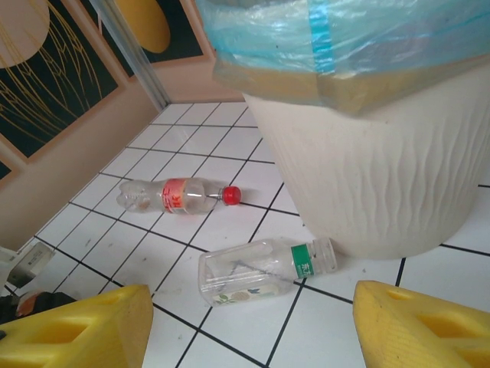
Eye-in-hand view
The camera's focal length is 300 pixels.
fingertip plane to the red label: 370 mm.
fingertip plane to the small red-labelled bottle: 369 mm.
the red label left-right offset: Left: 121 mm.
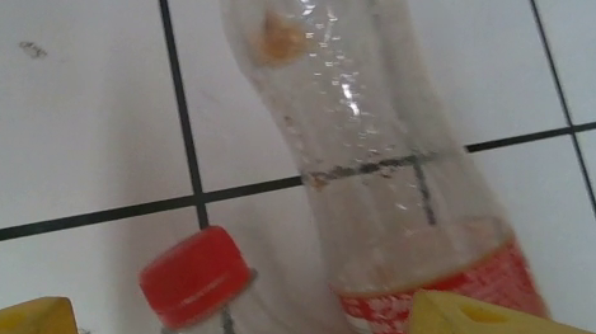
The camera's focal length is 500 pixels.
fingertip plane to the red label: 42 mm.
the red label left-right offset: Right: 76 mm.
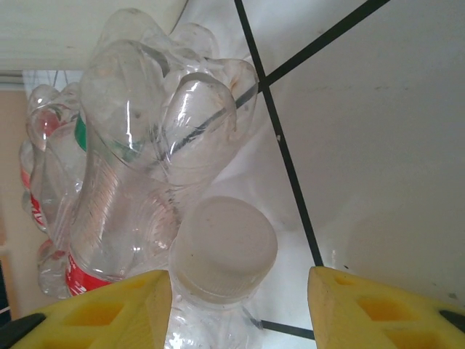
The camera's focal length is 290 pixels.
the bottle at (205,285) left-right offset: Left: 10 mm.
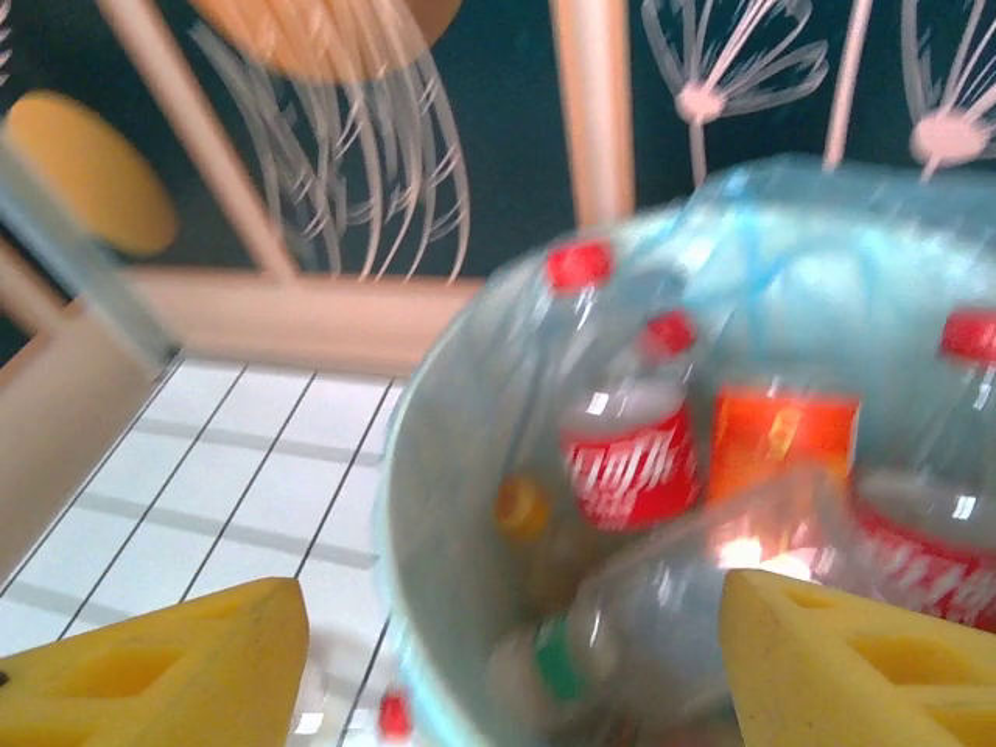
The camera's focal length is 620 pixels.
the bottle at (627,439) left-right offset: Right: 54 mm.
